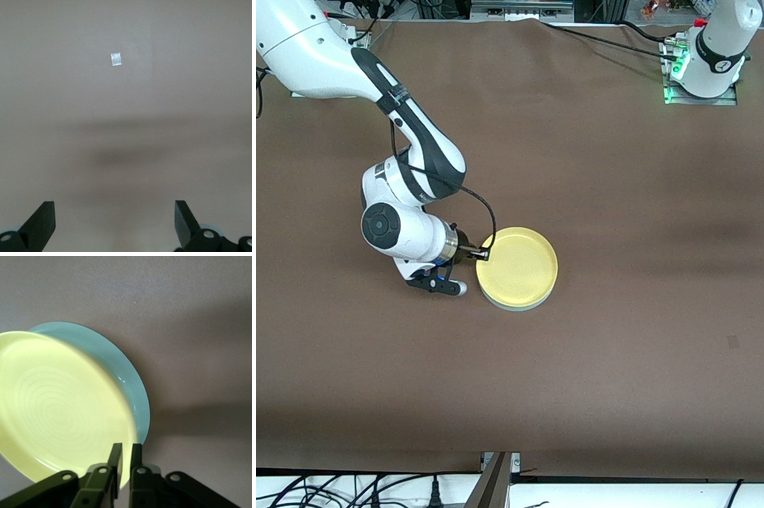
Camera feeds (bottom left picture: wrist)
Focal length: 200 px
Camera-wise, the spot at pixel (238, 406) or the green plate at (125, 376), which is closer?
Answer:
The spot at pixel (238, 406).
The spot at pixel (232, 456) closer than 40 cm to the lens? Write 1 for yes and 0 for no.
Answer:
1
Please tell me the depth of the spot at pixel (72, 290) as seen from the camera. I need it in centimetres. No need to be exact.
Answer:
19 cm.
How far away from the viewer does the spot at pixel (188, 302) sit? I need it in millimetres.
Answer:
152 mm.
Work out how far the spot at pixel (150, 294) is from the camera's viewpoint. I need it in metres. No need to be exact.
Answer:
0.16 m.
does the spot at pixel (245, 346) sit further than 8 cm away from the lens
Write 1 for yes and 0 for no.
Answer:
1
